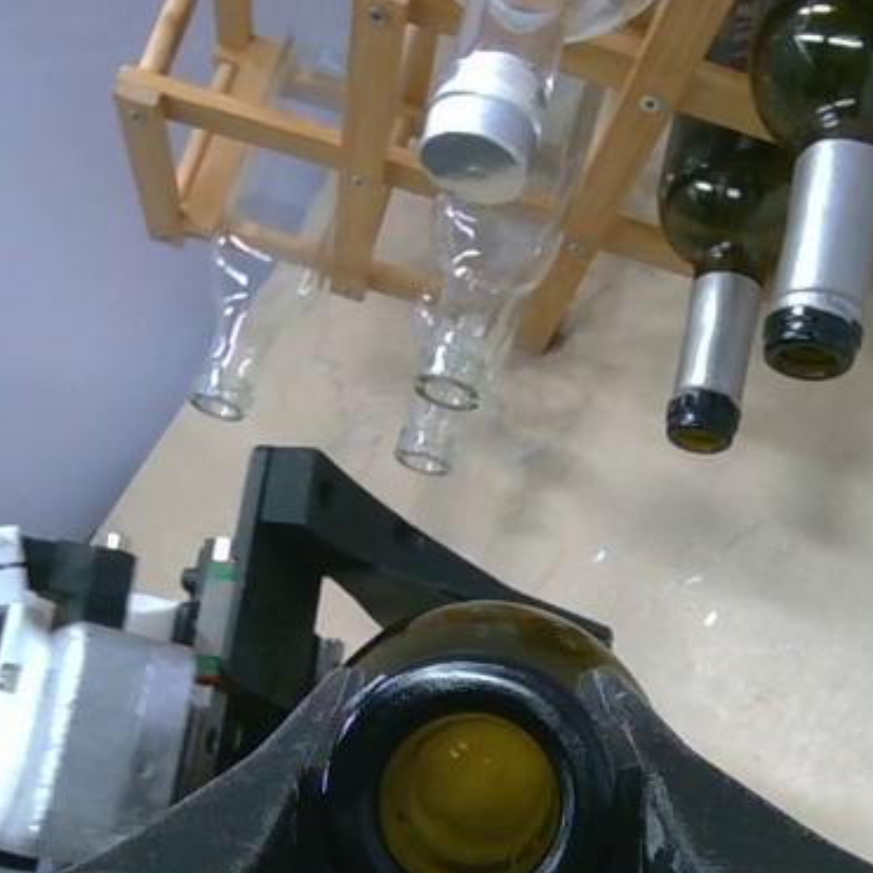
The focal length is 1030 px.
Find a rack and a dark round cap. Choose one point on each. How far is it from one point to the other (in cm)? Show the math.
Rack: pixel (655, 74), depth ≈ 35.7 cm
Dark round cap: pixel (808, 337), depth ≈ 29.6 cm
Offset in the image plane ≈ 11.3 cm
Depth offset = 35.7 - 29.6 = 6.1 cm
Total distance = sqrt(offset in the image plane^2 + depth offset^2) = sqrt(11.3^2 + 6.1^2) = 12.8 cm
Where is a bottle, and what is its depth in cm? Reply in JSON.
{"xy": [864, 62], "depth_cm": 31.0}
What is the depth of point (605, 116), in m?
0.391
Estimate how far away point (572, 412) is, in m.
0.553
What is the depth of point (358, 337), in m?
0.686
